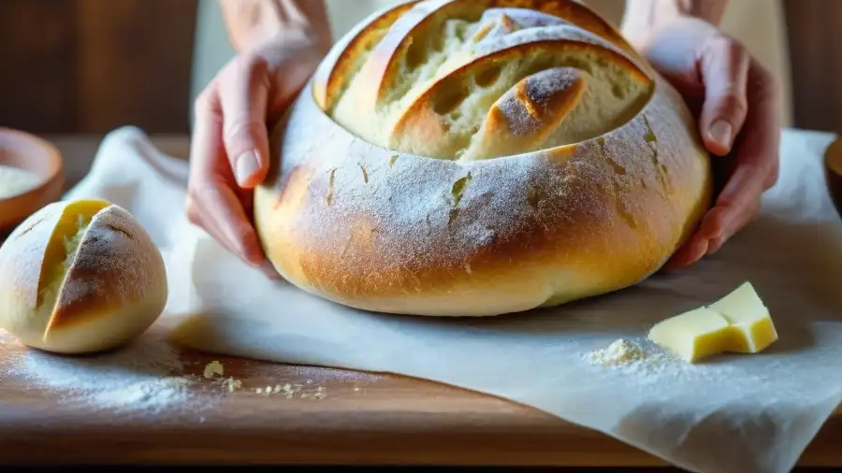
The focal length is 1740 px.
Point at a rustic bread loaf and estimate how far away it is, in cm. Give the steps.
Position in the image: (480, 159)
Edges: (257, 190), (694, 136)
Apparent span = √((694 − 257)² + (190 − 136)²) = 440 px
Actual span ≈ 27.1 cm
Depth = focal length × actual span / apparent span = 1740 × 27.1 / 440 = 107.2 cm
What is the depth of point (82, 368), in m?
1.013
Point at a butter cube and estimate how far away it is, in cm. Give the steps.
Position in the image: (718, 327)
Edges: (649, 340), (770, 317)
Apparent span = √((770 − 649)² + (340 − 317)²) = 123 px
Actual span ≈ 7.2 cm
Depth = focal length × actual span / apparent span = 1740 × 7.2 / 123 = 101.9 cm
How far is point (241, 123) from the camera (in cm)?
112.0
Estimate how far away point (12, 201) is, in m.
1.150
